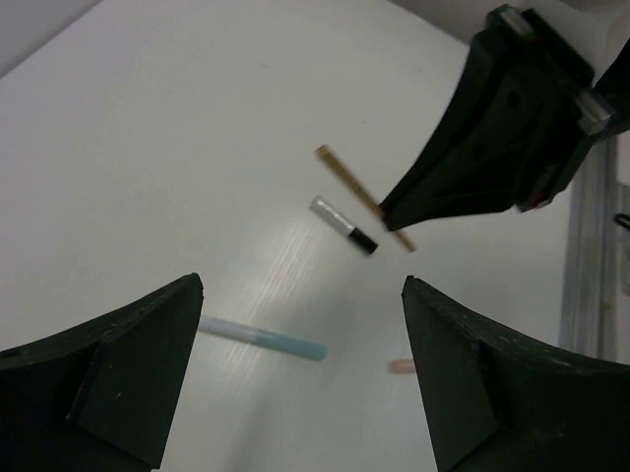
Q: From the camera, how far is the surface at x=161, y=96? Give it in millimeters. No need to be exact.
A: 451 millimetres.
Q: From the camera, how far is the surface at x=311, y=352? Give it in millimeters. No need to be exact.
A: 376 millimetres.
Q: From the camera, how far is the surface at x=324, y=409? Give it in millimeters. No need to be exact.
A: 360 millimetres.
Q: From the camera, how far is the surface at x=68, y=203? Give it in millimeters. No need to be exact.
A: 374 millimetres.
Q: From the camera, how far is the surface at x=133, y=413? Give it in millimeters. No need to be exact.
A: 97 millimetres.
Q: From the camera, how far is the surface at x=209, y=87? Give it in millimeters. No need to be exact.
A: 475 millimetres.
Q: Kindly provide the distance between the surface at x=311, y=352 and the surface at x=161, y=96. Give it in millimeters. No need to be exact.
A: 335 millimetres.
